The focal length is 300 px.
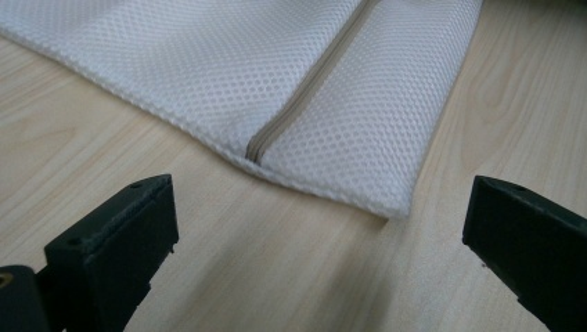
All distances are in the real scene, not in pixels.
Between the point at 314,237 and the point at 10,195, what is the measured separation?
0.420ft

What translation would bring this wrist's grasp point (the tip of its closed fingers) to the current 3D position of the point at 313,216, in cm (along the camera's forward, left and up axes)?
(1.8, 0.1, -1.4)

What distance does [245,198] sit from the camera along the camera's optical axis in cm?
13.3

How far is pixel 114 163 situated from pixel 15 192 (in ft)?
0.127

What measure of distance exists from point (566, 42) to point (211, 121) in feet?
0.828

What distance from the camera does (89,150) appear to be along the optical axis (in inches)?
5.43

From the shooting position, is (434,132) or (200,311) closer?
(200,311)

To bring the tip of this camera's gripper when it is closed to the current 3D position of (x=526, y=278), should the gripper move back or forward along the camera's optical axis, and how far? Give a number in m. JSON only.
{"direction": "back", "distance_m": 0.041}

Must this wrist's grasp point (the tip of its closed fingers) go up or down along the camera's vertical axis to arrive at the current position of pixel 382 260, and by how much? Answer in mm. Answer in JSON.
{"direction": "down", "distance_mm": 32}

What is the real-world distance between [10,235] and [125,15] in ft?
0.433

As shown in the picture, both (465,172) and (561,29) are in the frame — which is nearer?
(465,172)

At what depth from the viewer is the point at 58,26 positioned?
172 millimetres

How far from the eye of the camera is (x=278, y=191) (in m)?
0.136

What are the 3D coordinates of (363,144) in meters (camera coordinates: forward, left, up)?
(0.140, -0.032, 0.010)

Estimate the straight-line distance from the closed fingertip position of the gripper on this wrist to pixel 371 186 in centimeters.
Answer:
3.0

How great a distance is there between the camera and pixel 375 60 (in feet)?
0.574

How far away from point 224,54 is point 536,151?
17.7cm

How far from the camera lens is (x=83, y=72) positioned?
15.8 cm

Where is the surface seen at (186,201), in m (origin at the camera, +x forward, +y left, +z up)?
(0.130, 0.046, -0.015)

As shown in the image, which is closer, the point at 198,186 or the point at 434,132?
the point at 198,186

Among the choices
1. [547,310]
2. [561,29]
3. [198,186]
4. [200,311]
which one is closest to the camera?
[547,310]

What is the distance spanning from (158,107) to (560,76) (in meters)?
0.245

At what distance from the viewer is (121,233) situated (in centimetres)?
6.2

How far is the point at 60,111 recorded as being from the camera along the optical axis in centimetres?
14.7

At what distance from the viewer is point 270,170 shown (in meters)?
0.137

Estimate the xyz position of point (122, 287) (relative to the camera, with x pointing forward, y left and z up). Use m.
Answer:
(0.063, 0.036, -0.026)

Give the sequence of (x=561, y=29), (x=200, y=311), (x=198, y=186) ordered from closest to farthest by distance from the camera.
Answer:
(x=200, y=311) < (x=198, y=186) < (x=561, y=29)
